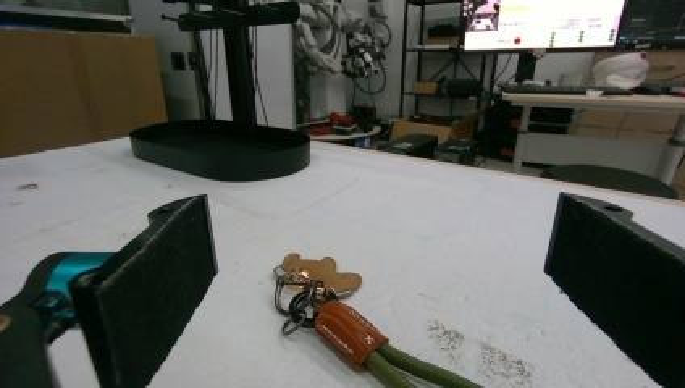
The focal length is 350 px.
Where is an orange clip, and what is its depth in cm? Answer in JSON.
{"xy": [341, 325], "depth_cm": 16.8}
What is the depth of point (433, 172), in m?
0.43
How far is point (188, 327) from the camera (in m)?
0.18
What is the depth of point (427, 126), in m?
2.54
